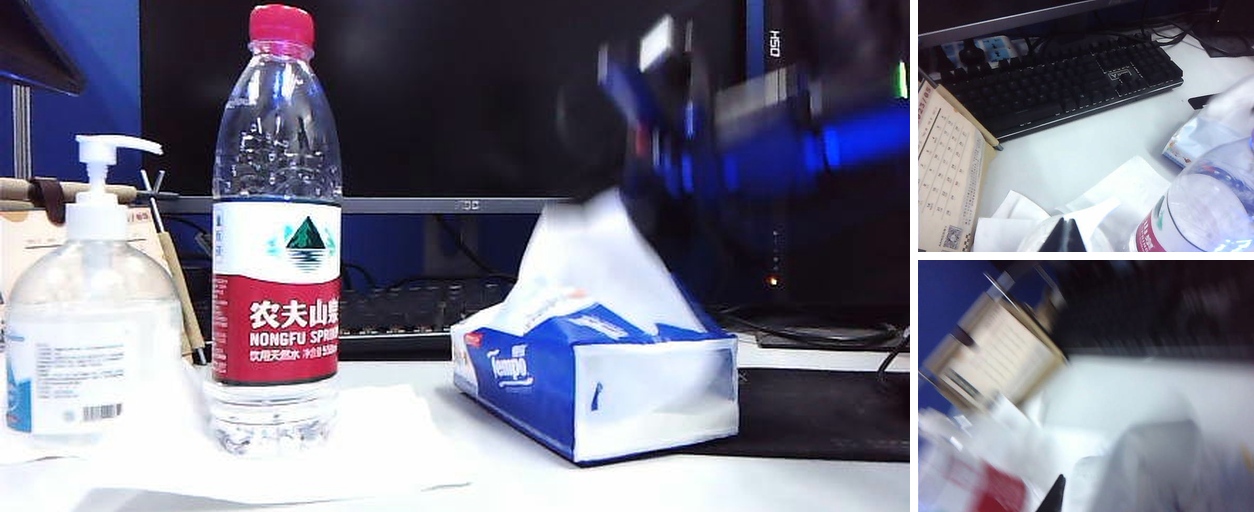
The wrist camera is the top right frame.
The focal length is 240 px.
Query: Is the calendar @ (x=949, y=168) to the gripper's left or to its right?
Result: With respect to the fingers, the calendar @ (x=949, y=168) is located on the left.
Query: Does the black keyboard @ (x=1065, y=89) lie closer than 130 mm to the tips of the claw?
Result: no
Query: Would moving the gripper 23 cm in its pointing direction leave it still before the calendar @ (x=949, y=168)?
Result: no
